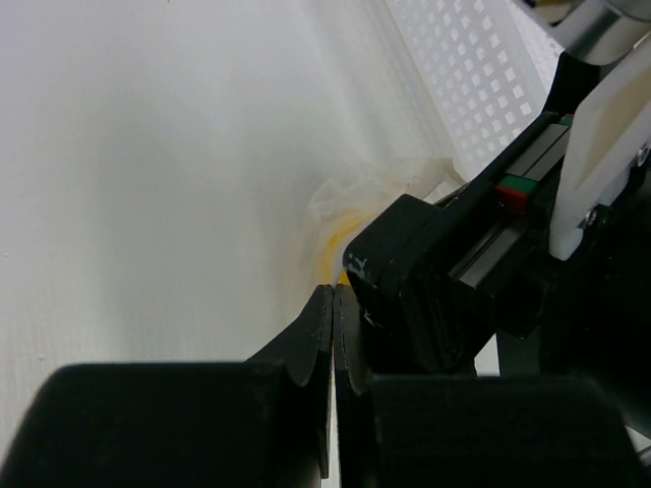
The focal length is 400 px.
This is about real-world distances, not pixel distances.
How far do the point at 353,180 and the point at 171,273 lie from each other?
12.7 centimetres

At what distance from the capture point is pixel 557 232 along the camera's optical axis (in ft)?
0.234

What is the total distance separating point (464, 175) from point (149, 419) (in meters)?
0.306

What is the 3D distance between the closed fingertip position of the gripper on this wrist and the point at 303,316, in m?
0.041

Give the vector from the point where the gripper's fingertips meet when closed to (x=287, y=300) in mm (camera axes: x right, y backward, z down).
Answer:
(-27, -87, 14)

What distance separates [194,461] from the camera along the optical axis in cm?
2.9

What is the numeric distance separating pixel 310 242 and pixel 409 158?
103mm

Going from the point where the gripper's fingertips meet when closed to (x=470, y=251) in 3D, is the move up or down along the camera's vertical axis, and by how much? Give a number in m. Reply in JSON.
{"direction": "up", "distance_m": 0.018}

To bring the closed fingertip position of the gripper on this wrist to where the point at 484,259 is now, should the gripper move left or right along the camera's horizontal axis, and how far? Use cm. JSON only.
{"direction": "right", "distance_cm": 2.9}

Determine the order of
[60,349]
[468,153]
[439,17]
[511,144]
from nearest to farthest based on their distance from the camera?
[511,144]
[60,349]
[439,17]
[468,153]

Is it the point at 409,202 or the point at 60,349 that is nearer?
the point at 409,202

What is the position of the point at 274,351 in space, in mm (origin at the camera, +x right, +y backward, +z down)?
(-12, -86, 23)

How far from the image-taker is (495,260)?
2.93 inches

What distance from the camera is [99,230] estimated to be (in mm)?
203

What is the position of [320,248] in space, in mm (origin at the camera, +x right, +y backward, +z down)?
(-6, -243, 2)

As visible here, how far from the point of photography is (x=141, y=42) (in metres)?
0.227

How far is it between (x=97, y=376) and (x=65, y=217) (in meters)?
0.201

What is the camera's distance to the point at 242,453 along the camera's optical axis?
3.0 cm

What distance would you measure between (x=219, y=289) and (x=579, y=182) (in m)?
0.191

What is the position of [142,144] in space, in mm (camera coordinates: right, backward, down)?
(-104, -218, -55)

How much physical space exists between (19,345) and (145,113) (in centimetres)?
13.3

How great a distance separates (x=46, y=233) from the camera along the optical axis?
7.60 inches

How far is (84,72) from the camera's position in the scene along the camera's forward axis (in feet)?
0.696

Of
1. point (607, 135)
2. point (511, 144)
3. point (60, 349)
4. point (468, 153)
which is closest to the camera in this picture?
point (607, 135)

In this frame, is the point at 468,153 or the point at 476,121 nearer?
the point at 476,121

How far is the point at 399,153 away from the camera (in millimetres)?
289

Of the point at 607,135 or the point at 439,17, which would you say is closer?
the point at 607,135
